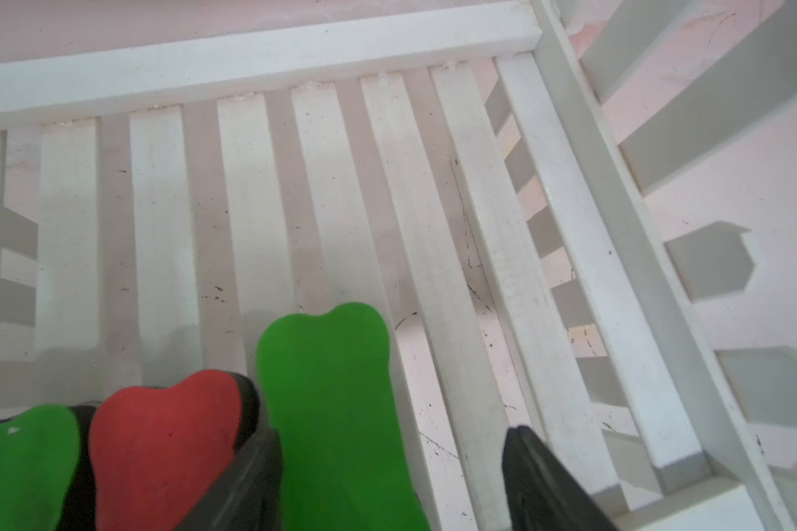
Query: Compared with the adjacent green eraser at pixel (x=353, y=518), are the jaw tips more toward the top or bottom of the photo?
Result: Top.
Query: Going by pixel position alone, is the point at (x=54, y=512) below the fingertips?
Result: Yes.
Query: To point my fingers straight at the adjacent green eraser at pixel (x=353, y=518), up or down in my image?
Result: Down.
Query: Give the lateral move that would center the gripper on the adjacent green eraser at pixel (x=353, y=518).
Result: Left: 1.0 cm.
